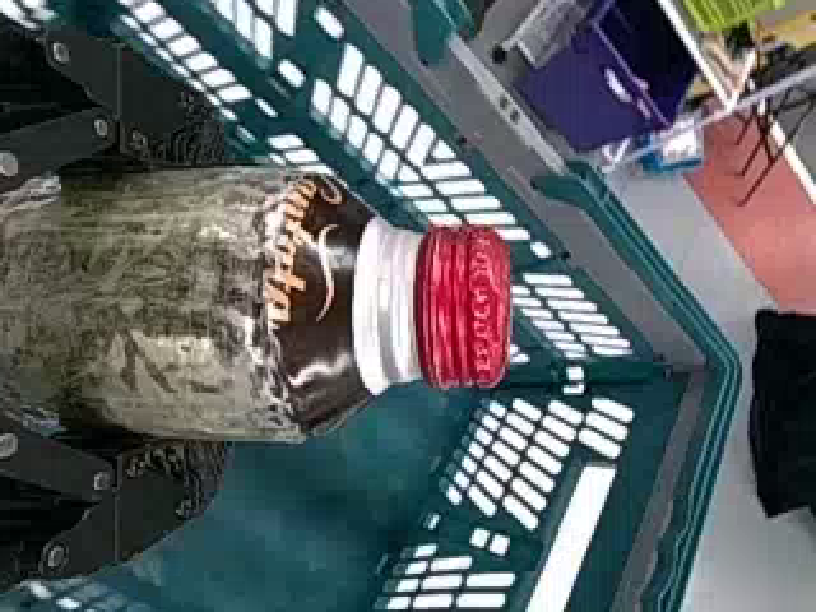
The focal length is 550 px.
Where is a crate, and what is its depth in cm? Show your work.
Pixel: (605, 95)
Endpoints: (574, 36), (667, 127)
Apparent size = √((667 − 574)² + (127 − 36)²) = 130 px
Real size ≈ 35.6 cm
Distance from the camera = focal length × real size ÷ apparent size = 550 × 35.6 ÷ 130 = 150.6 cm
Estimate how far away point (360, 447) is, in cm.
45.8
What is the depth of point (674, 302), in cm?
31.6
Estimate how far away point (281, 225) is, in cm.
12.4
